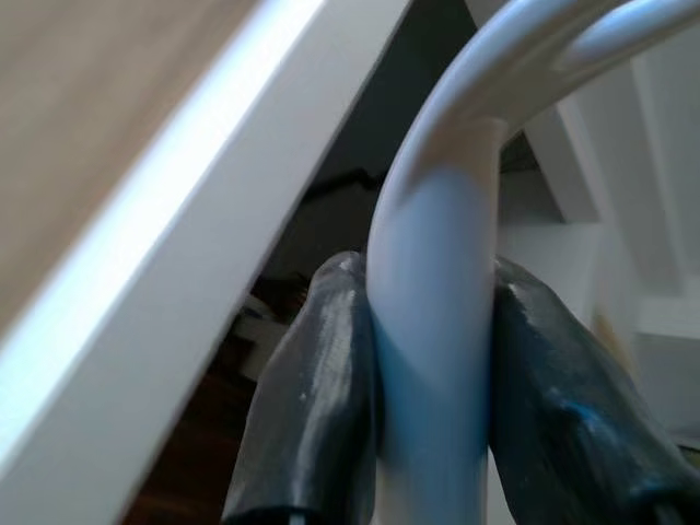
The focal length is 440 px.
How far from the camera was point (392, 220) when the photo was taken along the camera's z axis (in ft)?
0.227

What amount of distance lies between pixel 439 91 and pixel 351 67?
880 millimetres

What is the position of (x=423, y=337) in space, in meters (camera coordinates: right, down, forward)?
(0.011, 0.013, 0.070)

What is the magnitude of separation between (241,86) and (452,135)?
79.9 cm

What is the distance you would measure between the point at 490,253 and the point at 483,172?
0.044 ft

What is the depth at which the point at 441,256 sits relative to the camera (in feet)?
0.224

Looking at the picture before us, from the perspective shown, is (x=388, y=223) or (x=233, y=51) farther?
(x=233, y=51)

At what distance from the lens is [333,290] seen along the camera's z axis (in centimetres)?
7.3

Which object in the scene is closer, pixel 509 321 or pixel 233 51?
pixel 509 321

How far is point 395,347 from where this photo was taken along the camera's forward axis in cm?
7.1

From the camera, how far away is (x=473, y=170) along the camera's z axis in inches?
2.61

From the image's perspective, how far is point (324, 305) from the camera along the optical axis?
0.230 feet

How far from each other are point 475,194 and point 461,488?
49 mm

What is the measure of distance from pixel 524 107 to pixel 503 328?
34mm

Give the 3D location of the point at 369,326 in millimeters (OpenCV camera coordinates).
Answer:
(2, 12, 70)

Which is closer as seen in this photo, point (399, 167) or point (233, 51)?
point (399, 167)

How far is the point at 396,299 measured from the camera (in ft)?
0.230

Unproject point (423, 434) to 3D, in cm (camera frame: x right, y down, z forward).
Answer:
(1.2, 3.0, 7.2)

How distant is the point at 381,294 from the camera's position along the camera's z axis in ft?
0.234

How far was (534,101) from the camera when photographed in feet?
0.214
